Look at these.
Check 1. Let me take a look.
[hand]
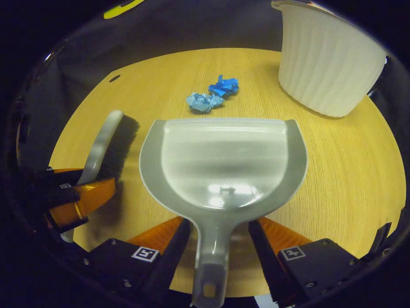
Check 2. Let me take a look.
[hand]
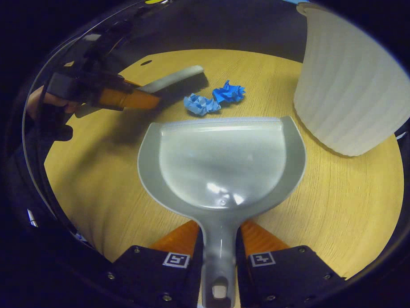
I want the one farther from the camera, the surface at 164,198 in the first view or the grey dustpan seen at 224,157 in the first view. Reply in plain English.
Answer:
When the surface at 164,198 in the first view and the grey dustpan seen at 224,157 in the first view are compared by camera distance, the farther is the grey dustpan seen at 224,157 in the first view.
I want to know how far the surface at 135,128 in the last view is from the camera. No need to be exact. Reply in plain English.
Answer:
The image puts the surface at 135,128 in the last view at a depth of 231 millimeters.
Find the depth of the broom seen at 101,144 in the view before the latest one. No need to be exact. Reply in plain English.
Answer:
The distance from the camera to the broom seen at 101,144 in the view before the latest one comes out to 156 millimeters.
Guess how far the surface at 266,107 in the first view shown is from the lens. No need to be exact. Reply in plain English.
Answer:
The depth of the surface at 266,107 in the first view shown is 206 millimeters.
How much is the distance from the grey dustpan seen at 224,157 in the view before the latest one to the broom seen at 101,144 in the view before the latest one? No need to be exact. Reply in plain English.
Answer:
The broom seen at 101,144 in the view before the latest one lies at a distance from the grey dustpan seen at 224,157 in the view before the latest one of about 165 millimeters.
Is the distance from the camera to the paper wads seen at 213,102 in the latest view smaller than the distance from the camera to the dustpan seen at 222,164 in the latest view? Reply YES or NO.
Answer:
NO
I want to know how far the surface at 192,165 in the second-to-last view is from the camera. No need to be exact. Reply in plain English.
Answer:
Looking through the camera, the surface at 192,165 in the second-to-last view is about 169 millimeters away.
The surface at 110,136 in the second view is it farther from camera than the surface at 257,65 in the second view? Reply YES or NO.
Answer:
NO
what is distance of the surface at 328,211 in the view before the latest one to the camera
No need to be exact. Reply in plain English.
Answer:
Along the camera's viewing axis, the surface at 328,211 in the view before the latest one is 118 millimeters out.
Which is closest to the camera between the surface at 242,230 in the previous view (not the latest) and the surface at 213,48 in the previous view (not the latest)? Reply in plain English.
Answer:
Looking at the surface at 242,230 in the previous view (not the latest) and the surface at 213,48 in the previous view (not the latest), the camera sits closer to the surface at 242,230 in the previous view (not the latest).
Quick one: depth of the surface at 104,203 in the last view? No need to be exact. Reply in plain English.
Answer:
The surface at 104,203 in the last view has a depth from the camera of 174 millimeters.
